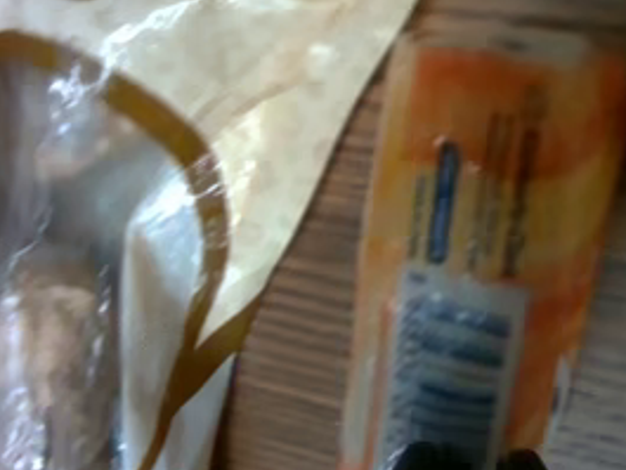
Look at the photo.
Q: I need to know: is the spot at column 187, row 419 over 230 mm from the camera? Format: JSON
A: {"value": false}
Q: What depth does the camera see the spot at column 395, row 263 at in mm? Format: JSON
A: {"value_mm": 94}
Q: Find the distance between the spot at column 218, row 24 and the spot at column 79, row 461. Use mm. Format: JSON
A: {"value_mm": 86}
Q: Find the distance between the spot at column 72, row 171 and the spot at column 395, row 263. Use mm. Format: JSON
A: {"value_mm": 75}
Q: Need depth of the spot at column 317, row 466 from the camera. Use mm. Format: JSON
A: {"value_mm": 172}
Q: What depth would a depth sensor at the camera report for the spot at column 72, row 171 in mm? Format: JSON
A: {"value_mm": 147}
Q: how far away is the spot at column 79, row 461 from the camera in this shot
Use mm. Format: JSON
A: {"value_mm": 159}
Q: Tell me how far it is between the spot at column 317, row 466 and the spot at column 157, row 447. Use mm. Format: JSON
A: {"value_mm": 34}
